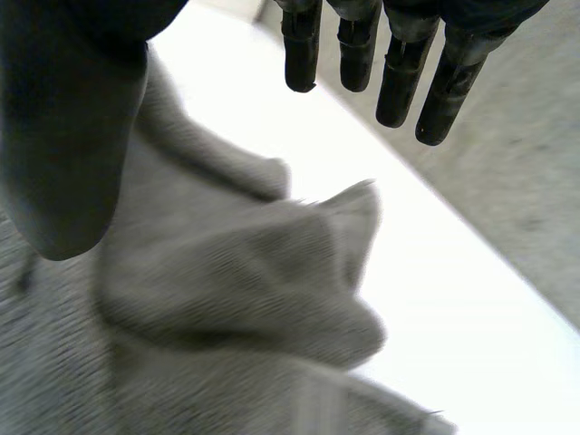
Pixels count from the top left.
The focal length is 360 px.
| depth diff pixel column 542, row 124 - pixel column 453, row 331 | 11.7 centimeters |
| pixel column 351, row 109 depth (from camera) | 77.1 centimeters |
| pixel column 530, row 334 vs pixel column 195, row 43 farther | pixel column 195, row 43 |
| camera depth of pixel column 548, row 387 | 43.0 centimeters |
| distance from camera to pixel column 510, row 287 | 55.5 centimeters |
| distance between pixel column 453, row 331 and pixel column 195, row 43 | 61.4 centimeters |
